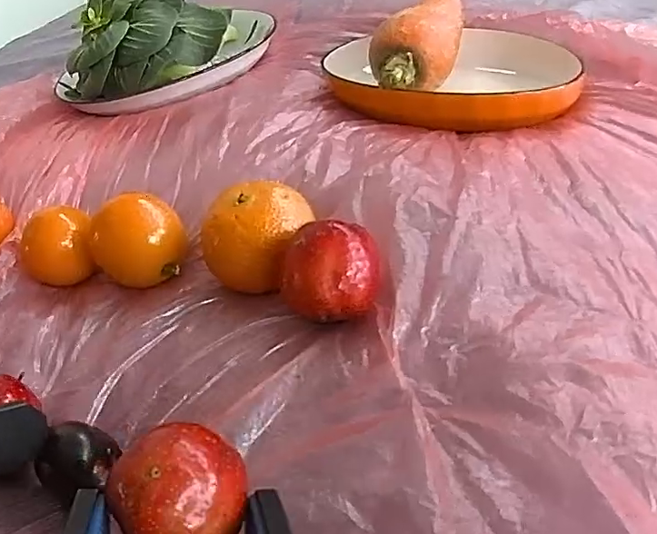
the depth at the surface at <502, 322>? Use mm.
Close to 164 mm.
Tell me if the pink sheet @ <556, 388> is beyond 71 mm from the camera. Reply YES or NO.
YES.
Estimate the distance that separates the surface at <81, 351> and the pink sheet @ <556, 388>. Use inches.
Estimated: 6.2 in.
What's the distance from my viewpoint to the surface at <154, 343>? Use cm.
Somewhere near 18.7 cm.
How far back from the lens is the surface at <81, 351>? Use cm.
Maybe 18.6 cm.
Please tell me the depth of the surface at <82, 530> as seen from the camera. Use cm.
The depth is 8.7 cm.
